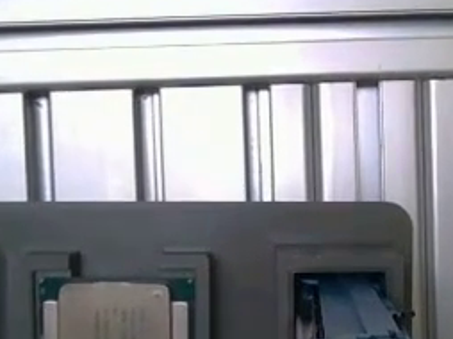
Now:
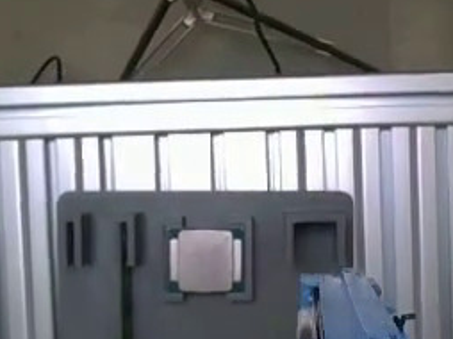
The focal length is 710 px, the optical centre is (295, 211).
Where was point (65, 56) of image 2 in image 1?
hidden
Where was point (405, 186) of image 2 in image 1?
out of view
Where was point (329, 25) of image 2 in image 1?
hidden
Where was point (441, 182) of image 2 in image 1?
out of view
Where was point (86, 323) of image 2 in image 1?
out of view
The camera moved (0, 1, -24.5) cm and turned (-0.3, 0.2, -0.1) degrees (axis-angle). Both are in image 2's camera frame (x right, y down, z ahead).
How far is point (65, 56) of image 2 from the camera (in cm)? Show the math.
Same point in image 1: hidden, so can't triangulate
Estimated depth ≈ 132.8 cm
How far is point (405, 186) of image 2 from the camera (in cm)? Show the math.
Same point in image 1: out of view, so can't triangulate
Estimated depth ≈ 50.3 cm
